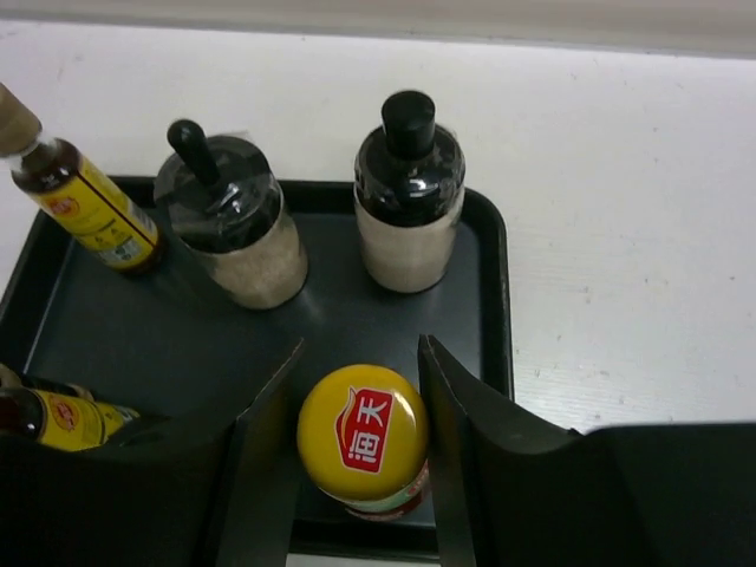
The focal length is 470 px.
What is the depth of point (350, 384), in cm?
11.1
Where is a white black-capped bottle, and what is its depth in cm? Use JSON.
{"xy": [409, 194], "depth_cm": 23.4}
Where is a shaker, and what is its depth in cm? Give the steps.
Position in the image: (232, 232)
Edge pixels: (178, 239), (279, 186)
Size in pixels = √((279 - 178)² + (239 - 186)²) = 114 px
Physical size ≈ 5.8 cm
Distance from the camera = focal length × physical size / size in pixels = 470 × 5.8 / 114 = 23.9 cm
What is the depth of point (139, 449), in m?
0.064
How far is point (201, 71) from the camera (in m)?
0.424
